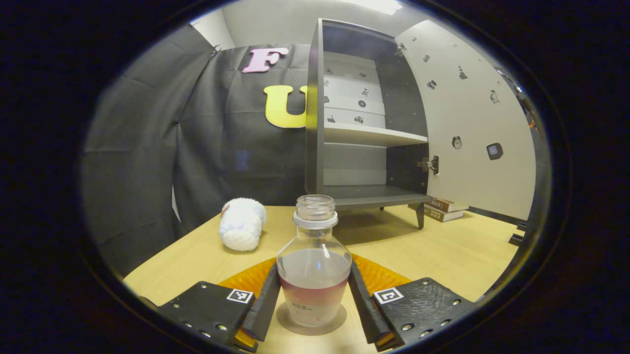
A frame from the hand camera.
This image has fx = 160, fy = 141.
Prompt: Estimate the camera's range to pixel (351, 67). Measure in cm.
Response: About 60.9 cm

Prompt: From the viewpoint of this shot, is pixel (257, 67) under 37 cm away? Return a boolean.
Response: False

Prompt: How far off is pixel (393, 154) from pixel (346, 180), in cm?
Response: About 24.6 cm

